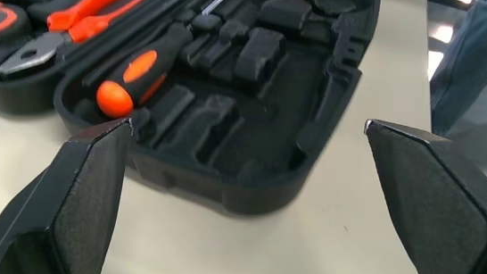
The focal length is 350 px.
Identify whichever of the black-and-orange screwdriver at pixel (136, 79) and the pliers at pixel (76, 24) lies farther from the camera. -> the pliers
